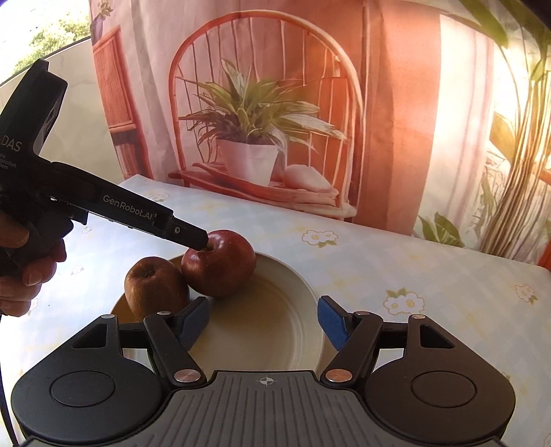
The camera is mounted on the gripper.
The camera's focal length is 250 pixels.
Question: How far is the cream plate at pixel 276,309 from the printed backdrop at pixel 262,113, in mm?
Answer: about 330 mm

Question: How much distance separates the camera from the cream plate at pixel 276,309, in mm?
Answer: about 225 mm

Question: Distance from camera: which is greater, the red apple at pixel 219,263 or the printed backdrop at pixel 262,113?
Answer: the printed backdrop

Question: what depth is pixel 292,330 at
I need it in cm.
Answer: about 20.3 cm

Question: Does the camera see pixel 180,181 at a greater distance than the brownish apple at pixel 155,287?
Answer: yes

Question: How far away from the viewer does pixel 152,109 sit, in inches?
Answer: about 20.3 in

